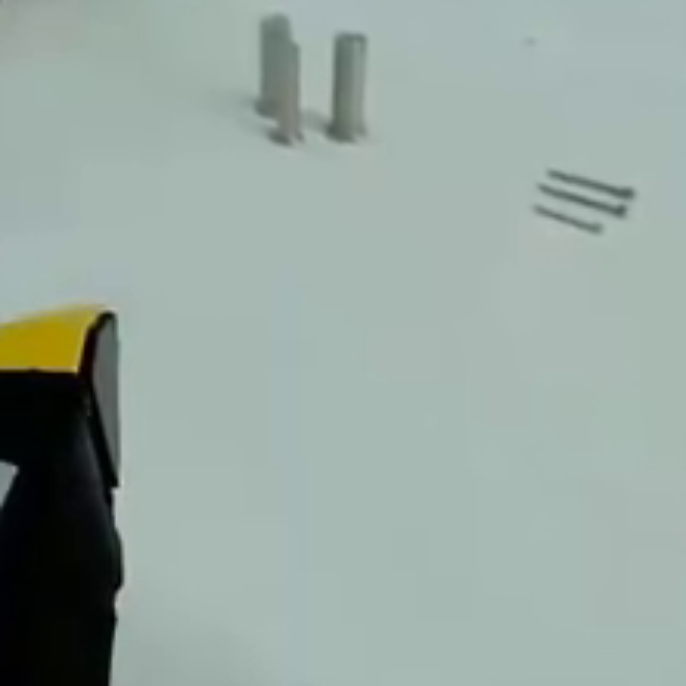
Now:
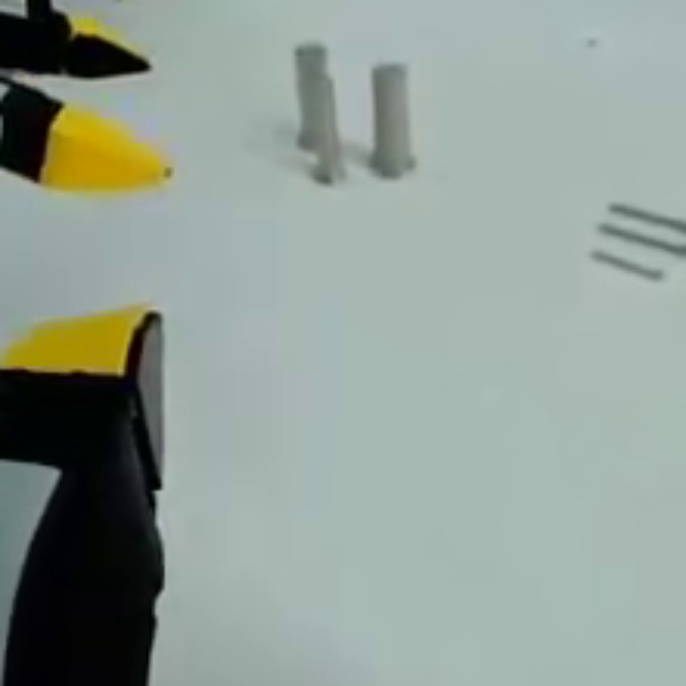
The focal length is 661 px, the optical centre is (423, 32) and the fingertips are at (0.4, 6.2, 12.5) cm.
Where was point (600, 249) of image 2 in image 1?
[540, 205]
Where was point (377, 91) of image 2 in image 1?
[337, 60]
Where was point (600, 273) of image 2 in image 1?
[540, 228]
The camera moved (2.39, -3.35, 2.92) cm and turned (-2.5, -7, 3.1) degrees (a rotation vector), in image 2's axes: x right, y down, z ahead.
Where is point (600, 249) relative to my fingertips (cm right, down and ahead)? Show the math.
In image 1: (540, 205)
Lens distortion: too large to triangulate
Estimated depth ≈ 31.1 cm
Right of the camera ≈ 8.9 cm
Down from the camera ≈ 10.9 cm
Offset = (right, down, depth) − fingertips = (8.9, 10.9, 31.1) − (0.4, 6.2, 12.5) = (8.5, 4.7, 18.6) cm
Would closing now pinch that exact spot? no
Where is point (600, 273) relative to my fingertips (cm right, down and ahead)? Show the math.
In image 1: (540, 228)
Lens distortion: too large to triangulate
Estimated depth ≈ 29.5 cm
Right of the camera ≈ 8.5 cm
Down from the camera ≈ 11.6 cm
Offset = (right, down, depth) − fingertips = (8.5, 11.6, 29.5) − (0.4, 6.2, 12.5) = (8.1, 5.4, 17.0) cm
Would closing now pinch that exact spot? no
